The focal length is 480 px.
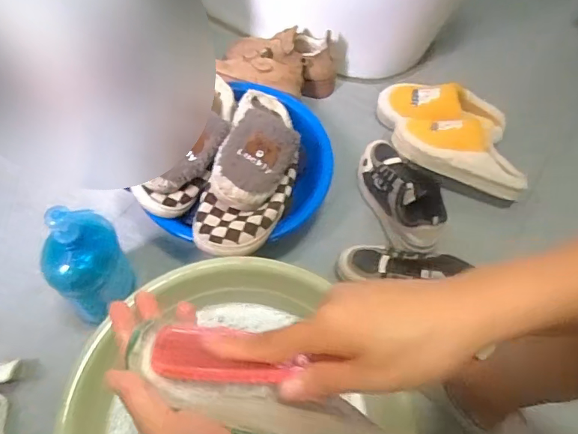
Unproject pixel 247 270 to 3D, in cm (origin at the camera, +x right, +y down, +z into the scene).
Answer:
(-5.7, 7.2, 64.5)

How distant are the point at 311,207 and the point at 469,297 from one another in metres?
0.534

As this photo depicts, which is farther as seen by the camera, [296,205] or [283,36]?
[283,36]

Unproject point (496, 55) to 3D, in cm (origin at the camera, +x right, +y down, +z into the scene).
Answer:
(49.5, -38.6, 117.4)

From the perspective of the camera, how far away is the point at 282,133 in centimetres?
71.7

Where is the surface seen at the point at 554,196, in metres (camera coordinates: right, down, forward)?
(0.685, -0.054, 1.274)

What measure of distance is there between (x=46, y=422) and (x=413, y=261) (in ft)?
1.950

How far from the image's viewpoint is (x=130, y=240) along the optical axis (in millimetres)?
820

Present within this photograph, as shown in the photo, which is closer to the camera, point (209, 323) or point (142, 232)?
point (209, 323)

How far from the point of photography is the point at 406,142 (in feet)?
2.885

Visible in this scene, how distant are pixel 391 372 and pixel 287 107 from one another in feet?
2.117

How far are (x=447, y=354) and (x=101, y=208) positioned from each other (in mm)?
722

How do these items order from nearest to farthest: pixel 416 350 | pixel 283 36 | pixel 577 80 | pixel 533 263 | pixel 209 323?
pixel 416 350 → pixel 533 263 → pixel 209 323 → pixel 283 36 → pixel 577 80

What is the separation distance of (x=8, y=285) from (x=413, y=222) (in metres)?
0.676

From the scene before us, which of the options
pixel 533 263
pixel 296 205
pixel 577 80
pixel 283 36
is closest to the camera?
pixel 533 263

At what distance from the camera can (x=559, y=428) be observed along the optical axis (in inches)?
27.40

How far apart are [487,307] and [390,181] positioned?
57.6cm

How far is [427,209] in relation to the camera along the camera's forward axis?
79.0 centimetres

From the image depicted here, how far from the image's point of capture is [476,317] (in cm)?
26.5

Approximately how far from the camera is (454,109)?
95.5 centimetres

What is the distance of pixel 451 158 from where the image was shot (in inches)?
33.56

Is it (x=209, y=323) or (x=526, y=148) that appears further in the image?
(x=526, y=148)

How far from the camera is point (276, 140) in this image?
0.715 metres
